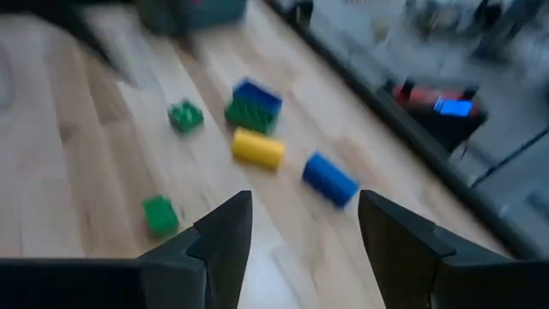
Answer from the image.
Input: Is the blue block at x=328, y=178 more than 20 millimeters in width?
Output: yes
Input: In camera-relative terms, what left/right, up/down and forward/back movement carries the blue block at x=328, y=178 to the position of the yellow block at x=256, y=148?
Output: 82 millimeters left, 35 millimeters up, 18 millimeters forward
